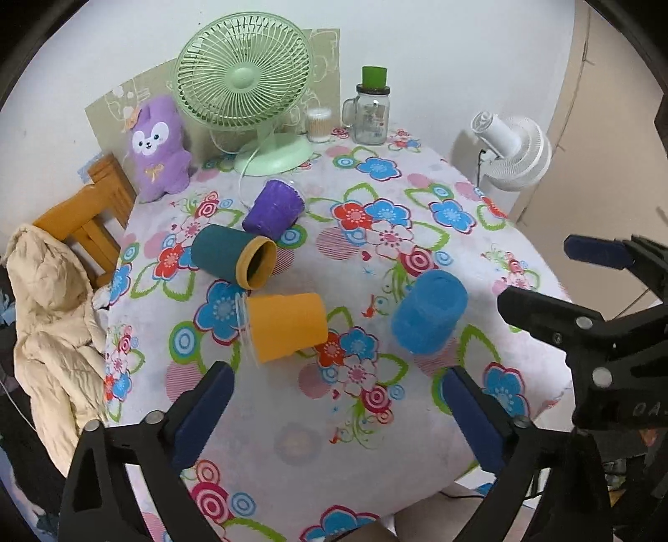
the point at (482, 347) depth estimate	10.5in.
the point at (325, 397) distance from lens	9.7in.
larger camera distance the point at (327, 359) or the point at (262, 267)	The point at (262, 267).
